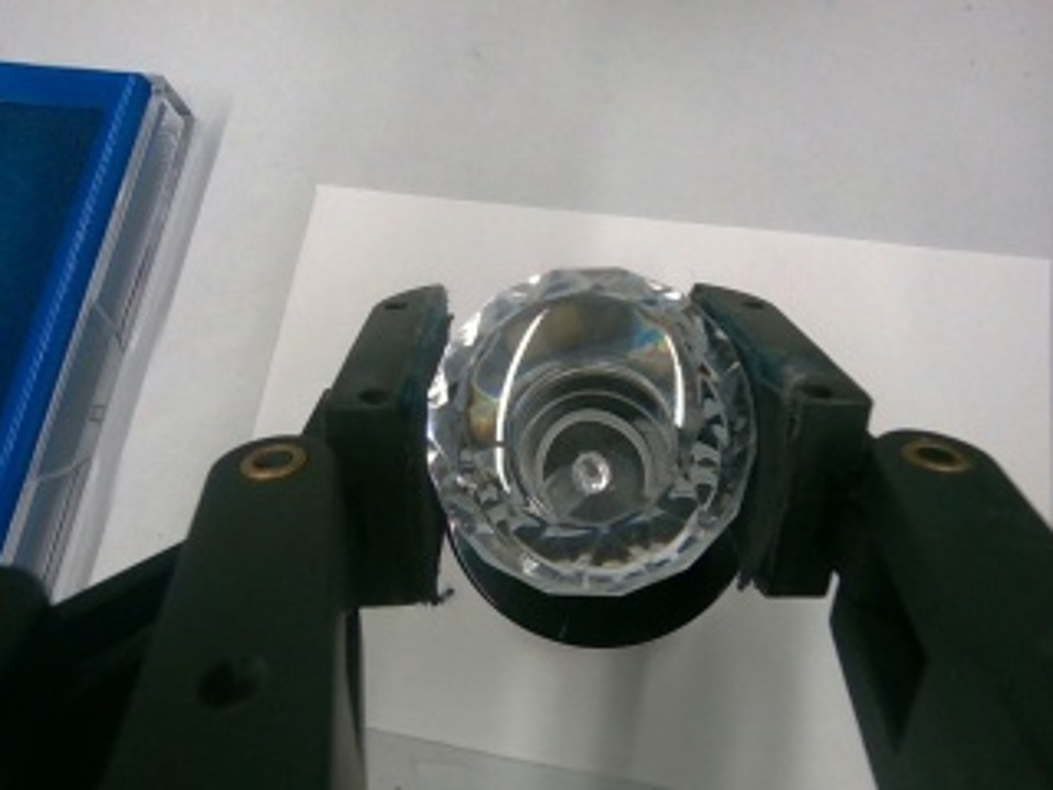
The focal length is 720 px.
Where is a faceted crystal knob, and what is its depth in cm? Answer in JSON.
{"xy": [587, 403], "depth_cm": 9.2}
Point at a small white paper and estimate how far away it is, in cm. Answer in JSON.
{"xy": [709, 709], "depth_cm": 12.3}
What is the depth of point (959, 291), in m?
0.136
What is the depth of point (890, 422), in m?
0.132
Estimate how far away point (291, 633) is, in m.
0.055
